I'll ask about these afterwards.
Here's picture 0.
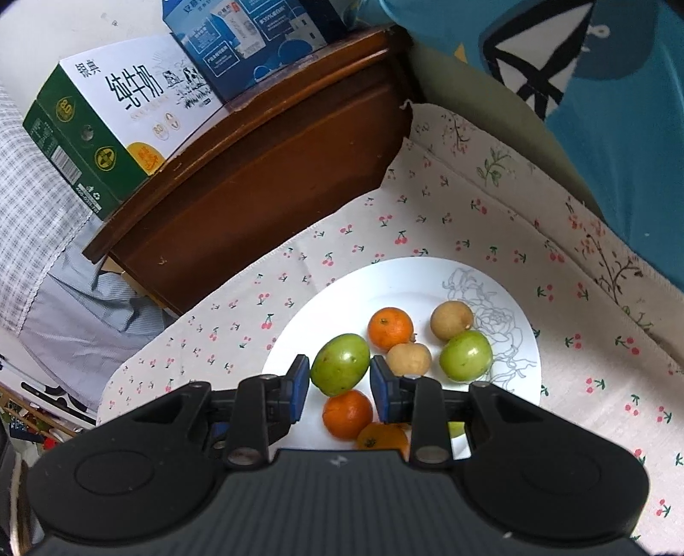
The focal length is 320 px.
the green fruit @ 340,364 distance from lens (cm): 14.2
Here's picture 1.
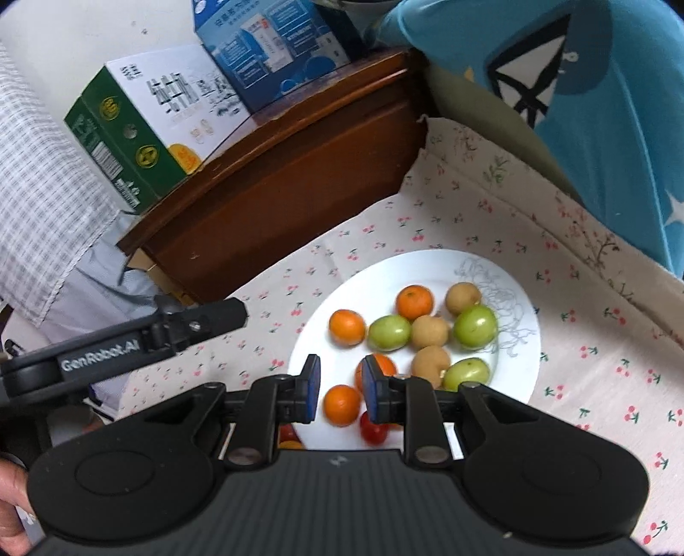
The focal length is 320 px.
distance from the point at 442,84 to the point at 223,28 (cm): 43.5
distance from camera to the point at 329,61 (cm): 43.6
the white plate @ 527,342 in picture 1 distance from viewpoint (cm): 18.4
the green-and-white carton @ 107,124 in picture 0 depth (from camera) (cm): 24.4
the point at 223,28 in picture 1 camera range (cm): 41.2
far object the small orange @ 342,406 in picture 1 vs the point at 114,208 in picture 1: point at 114,208 in picture 1
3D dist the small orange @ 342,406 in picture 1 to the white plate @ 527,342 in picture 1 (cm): 13.5
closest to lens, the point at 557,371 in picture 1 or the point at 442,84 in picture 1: point at 557,371 in picture 1
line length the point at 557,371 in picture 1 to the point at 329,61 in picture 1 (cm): 53.5
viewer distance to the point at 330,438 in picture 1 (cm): 21.4
